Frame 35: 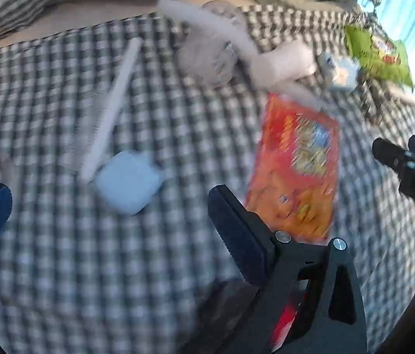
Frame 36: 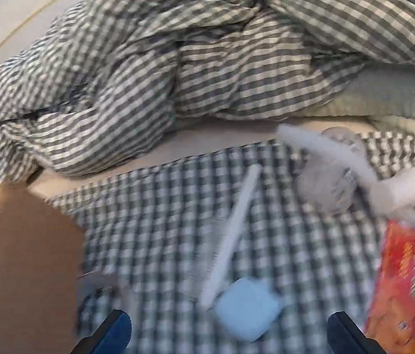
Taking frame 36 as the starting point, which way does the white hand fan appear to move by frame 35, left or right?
left
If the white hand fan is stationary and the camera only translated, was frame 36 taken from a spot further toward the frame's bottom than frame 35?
no
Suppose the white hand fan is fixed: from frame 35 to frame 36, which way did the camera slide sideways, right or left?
left
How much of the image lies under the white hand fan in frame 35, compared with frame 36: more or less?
more
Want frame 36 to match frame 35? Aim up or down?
down
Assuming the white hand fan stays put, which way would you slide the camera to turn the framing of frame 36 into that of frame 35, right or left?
right
